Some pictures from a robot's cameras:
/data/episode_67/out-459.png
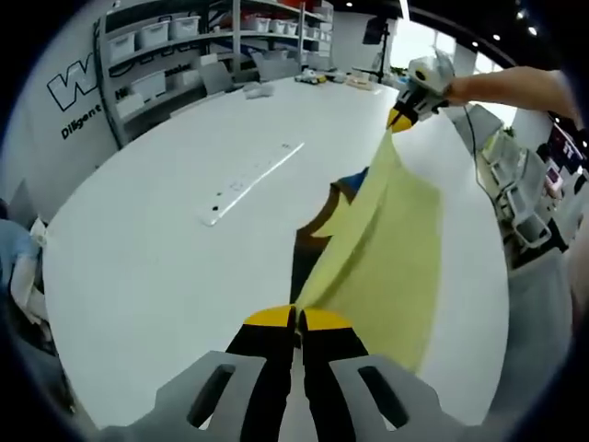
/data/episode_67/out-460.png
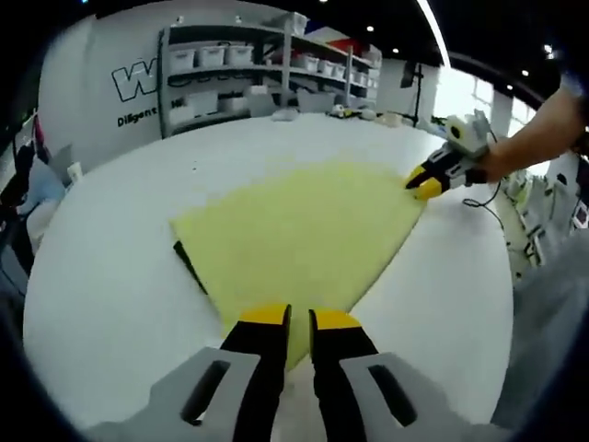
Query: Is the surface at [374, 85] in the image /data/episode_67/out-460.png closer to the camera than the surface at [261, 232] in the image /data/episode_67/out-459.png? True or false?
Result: False
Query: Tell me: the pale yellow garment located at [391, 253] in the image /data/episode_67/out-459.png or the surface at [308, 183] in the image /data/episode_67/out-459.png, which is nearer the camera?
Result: pale yellow garment located at [391, 253] in the image /data/episode_67/out-459.png
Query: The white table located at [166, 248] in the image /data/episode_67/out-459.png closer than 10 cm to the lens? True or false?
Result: False
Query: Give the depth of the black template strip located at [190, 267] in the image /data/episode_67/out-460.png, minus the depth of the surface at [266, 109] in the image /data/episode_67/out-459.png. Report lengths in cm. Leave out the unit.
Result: -44.1
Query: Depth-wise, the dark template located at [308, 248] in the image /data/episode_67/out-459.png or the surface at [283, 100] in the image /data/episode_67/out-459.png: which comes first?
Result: dark template located at [308, 248] in the image /data/episode_67/out-459.png
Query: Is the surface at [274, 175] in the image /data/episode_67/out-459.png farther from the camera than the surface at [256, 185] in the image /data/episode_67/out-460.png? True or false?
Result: True
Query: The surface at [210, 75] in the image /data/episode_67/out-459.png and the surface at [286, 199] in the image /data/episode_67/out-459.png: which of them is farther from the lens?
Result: surface at [210, 75] in the image /data/episode_67/out-459.png
